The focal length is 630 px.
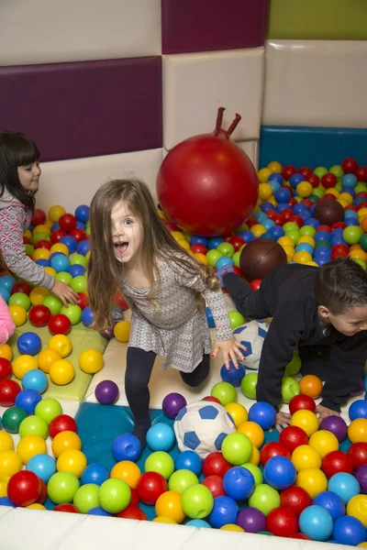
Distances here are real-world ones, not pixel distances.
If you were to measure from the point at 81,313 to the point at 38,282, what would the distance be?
194 mm

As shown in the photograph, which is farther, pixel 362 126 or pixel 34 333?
pixel 362 126

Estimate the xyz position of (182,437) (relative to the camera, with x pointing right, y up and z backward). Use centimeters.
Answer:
(0, -45, -175)

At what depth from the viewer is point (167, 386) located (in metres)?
2.04

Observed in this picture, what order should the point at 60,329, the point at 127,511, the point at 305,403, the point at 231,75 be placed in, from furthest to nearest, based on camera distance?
the point at 231,75, the point at 60,329, the point at 305,403, the point at 127,511

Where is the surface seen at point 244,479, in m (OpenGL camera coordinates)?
(0.15, -0.51, -1.56)

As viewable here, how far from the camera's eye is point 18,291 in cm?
244

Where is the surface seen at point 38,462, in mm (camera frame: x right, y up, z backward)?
(-382, -496, -1674)

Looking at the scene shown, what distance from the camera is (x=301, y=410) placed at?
1.84 meters

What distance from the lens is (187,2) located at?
2627mm

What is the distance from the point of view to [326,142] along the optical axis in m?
3.27

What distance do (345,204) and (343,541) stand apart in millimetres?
1919

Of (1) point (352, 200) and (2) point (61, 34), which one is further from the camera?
(1) point (352, 200)

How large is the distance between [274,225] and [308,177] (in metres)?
0.53

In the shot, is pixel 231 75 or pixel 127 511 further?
pixel 231 75

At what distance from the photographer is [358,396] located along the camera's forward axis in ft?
6.55

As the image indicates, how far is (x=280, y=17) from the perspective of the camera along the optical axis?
3.02 m

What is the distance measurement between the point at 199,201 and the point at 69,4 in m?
0.94

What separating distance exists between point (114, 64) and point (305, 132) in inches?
42.6

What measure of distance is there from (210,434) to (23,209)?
3.54ft

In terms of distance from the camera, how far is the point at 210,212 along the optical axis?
252 centimetres

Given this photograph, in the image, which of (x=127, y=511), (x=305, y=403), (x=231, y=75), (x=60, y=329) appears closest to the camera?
(x=127, y=511)

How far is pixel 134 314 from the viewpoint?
180 cm
